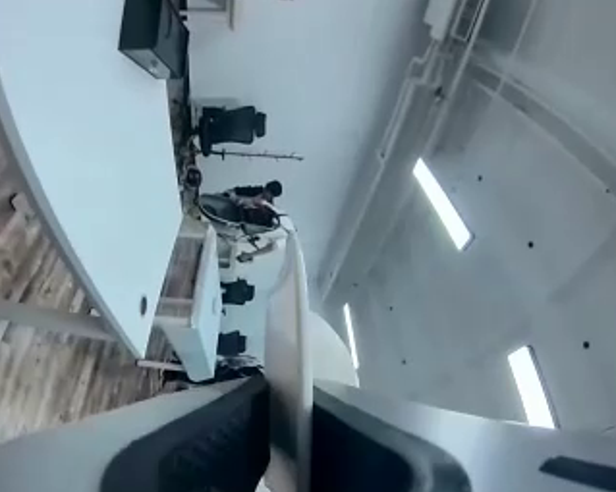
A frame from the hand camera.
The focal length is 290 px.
<question>Of pixel (427, 76) and the table seen at (72, 132), which is a longer way from the camera?</question>
<answer>pixel (427, 76)</answer>
<question>Of pixel (277, 80) and pixel (223, 2), which is a longer way from the camera?</question>
<answer>pixel (277, 80)</answer>
<question>Of pixel (39, 66) and pixel (412, 47), which is a longer way from the camera?</question>
<answer>pixel (412, 47)</answer>
<question>How far into the scene is pixel (481, 137), counting from the camera in metres?</question>
<answer>3.06 meters</answer>
